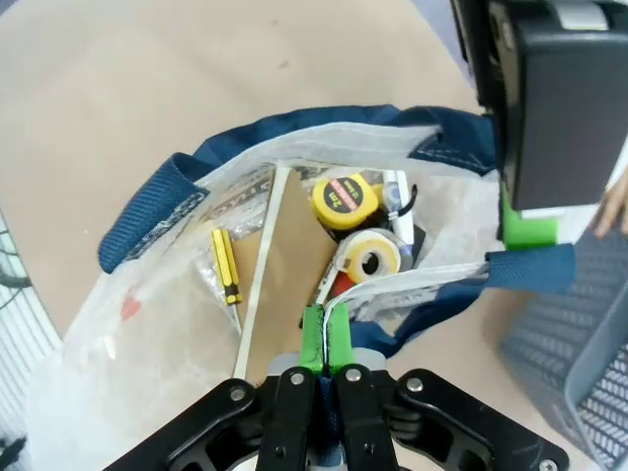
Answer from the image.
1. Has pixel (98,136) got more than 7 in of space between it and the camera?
Yes
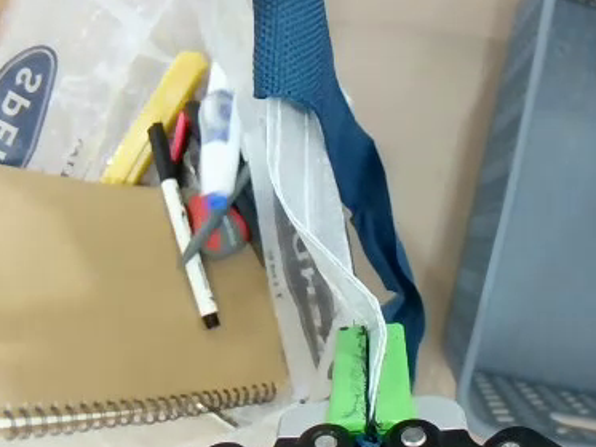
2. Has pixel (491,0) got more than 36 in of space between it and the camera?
No
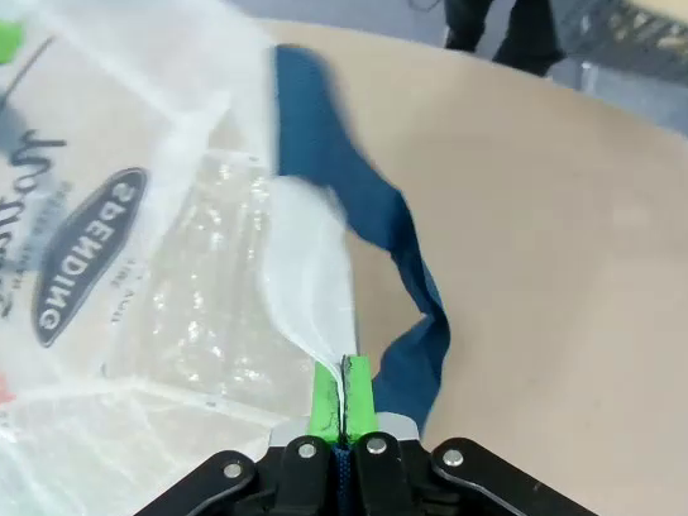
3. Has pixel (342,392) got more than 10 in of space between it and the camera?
No
